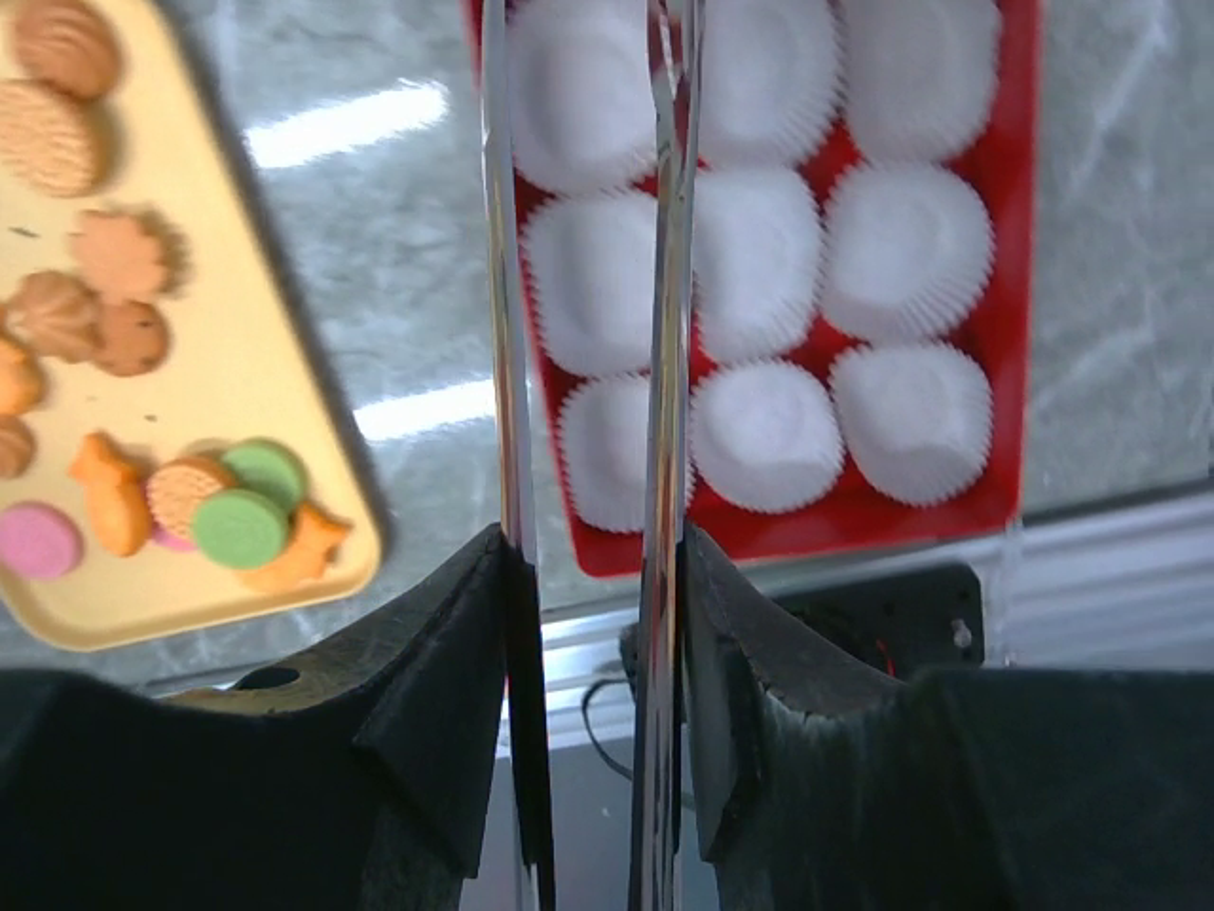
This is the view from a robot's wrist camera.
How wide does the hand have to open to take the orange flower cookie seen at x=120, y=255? 42 millimeters
